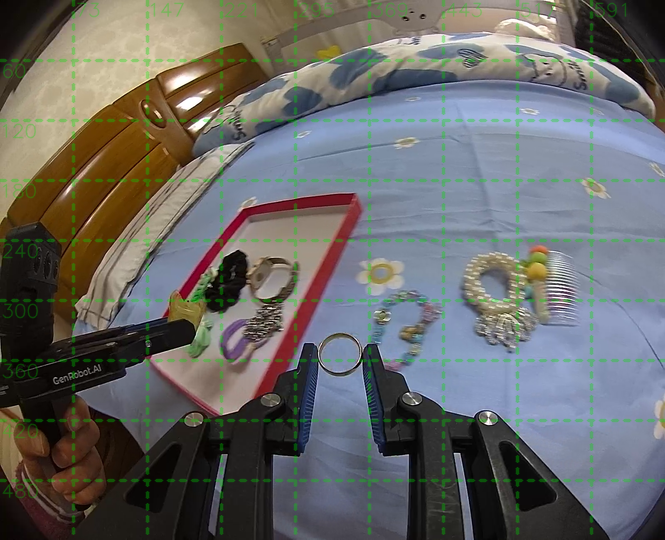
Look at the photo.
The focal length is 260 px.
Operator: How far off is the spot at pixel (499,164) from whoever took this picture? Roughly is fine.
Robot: Maybe 28 cm.
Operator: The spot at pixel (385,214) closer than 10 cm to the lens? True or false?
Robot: false
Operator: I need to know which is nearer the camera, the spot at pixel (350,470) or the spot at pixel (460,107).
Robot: It's the spot at pixel (350,470).
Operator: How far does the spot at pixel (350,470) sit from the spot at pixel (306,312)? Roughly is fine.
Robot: It's about 14 cm.
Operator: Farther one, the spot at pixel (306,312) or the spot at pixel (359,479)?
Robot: I think the spot at pixel (306,312).
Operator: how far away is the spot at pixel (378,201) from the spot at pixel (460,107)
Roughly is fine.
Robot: Estimated: 40 cm.
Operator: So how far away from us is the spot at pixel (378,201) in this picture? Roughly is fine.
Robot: The depth is 32 cm.
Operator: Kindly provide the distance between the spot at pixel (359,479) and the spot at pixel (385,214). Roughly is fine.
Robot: I'd say 27 cm.
